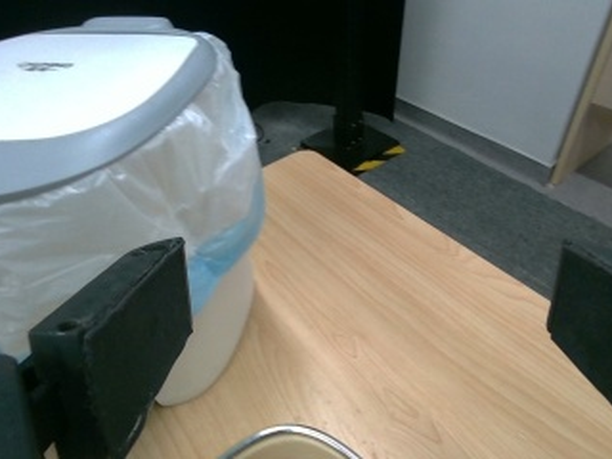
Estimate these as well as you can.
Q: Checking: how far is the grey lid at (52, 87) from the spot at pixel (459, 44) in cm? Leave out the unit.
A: 150.6
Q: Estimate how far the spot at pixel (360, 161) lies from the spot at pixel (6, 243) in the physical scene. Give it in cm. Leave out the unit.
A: 150.5
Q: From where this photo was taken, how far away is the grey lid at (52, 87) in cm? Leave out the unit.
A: 24.6
